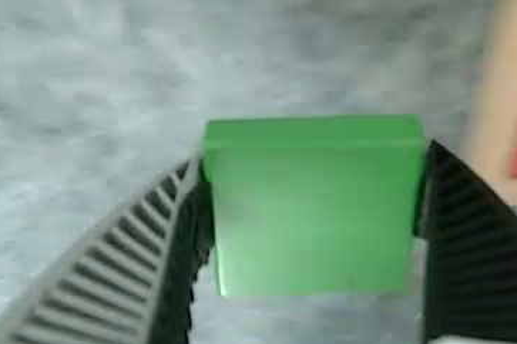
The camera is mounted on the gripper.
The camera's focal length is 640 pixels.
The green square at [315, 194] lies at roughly 4.5 inches from the camera.
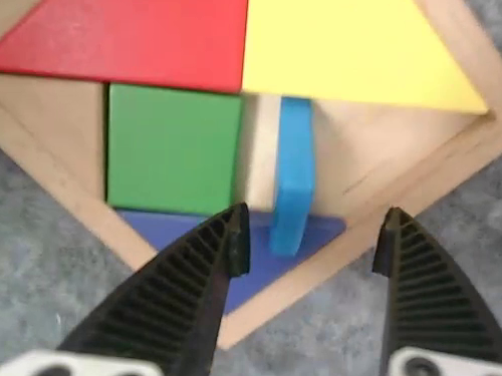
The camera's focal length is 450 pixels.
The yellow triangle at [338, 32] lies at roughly 4.7 inches from the camera.
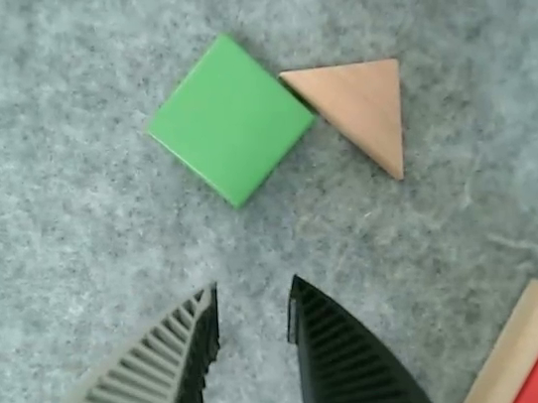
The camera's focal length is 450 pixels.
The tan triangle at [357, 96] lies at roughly 5.1 inches from the camera.
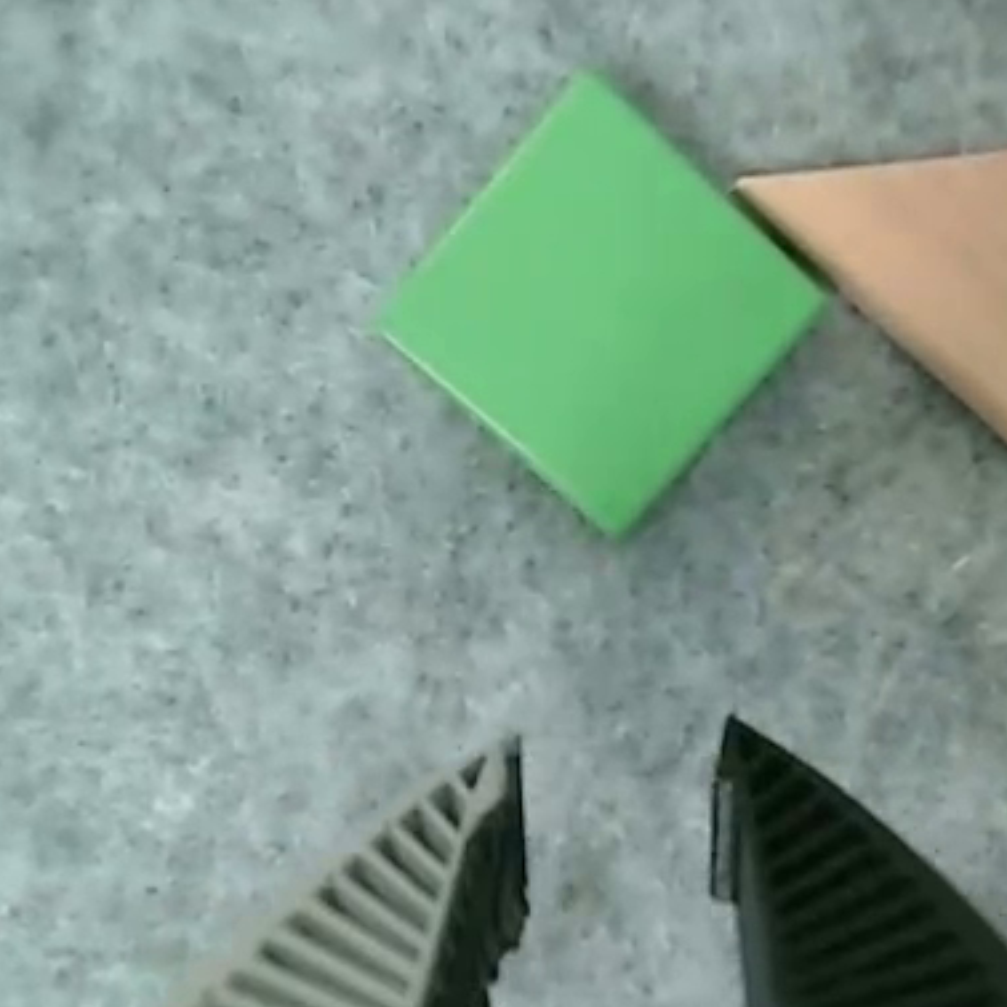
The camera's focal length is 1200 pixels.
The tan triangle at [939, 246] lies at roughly 5.1 inches from the camera.
